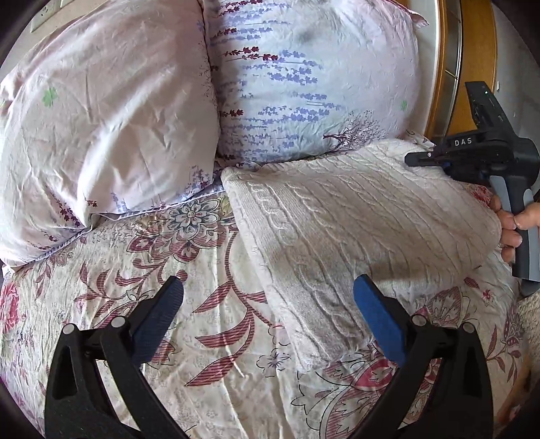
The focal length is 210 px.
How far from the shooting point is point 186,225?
9.04 inches

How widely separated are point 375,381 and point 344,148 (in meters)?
0.342

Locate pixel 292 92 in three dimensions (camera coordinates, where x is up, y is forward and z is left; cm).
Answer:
(16.6, 23.2, -3.0)

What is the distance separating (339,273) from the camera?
0.434ft

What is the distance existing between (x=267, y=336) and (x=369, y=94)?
1.094 ft

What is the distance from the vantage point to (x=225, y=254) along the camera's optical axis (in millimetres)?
201

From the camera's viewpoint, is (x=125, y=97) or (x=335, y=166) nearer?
(x=125, y=97)

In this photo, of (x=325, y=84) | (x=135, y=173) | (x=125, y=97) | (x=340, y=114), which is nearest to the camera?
(x=125, y=97)

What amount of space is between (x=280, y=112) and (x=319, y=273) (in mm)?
216

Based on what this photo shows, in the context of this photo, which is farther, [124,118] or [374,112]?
[374,112]

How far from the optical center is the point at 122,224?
0.229 metres

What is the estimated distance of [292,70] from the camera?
214 mm

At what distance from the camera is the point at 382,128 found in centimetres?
30.0

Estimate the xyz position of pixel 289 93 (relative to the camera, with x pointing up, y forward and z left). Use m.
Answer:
(0.165, 0.233, -0.026)

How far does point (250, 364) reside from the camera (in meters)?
0.125

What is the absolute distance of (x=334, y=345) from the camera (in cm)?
10.5

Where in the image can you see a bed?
[209,338]

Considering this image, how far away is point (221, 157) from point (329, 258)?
9.17 inches
